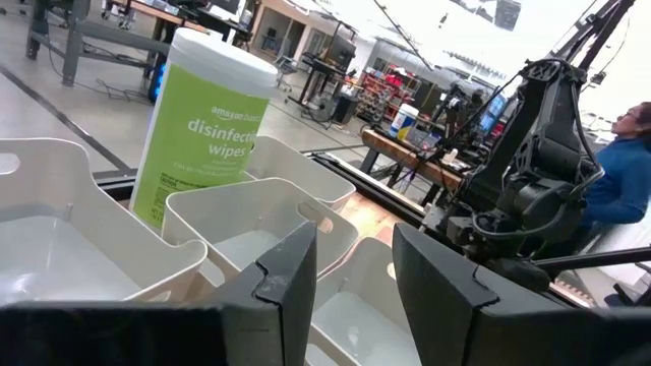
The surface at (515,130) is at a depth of 646 mm.
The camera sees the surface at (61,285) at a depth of 262 mm.
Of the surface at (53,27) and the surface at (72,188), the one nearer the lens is the surface at (72,188).
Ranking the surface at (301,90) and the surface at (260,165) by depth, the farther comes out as the surface at (301,90).
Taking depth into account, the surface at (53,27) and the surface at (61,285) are 4180 mm apart.
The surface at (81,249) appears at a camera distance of 298 mm.
